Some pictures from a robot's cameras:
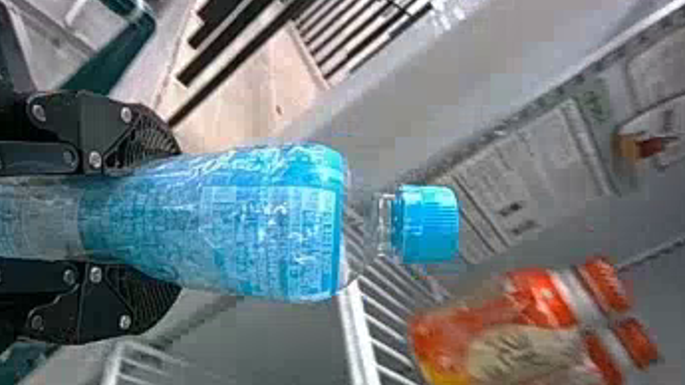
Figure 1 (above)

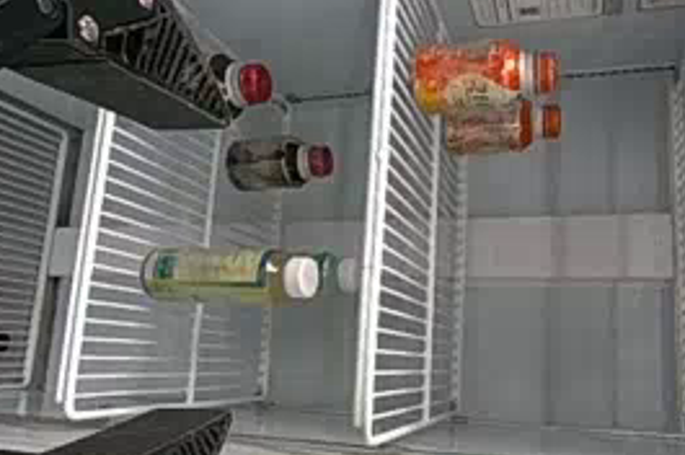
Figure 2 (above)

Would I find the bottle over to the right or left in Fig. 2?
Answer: Right.
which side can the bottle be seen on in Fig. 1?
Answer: Right.
